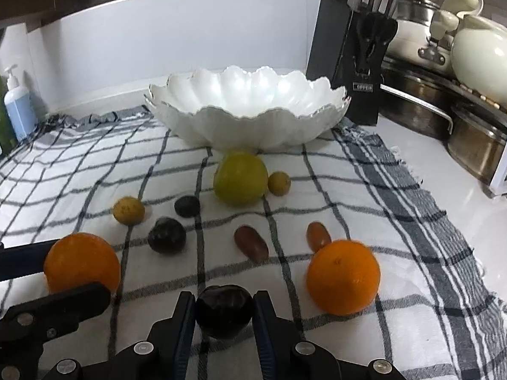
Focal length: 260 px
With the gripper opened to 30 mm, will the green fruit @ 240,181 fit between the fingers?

Nope.

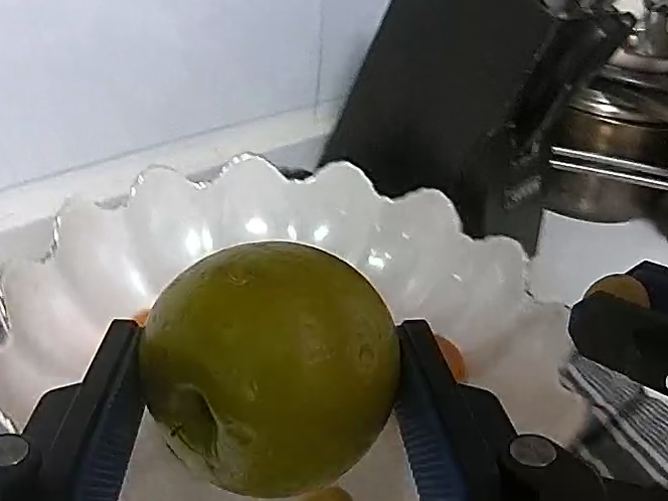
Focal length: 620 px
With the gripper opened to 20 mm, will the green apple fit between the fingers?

Nope.

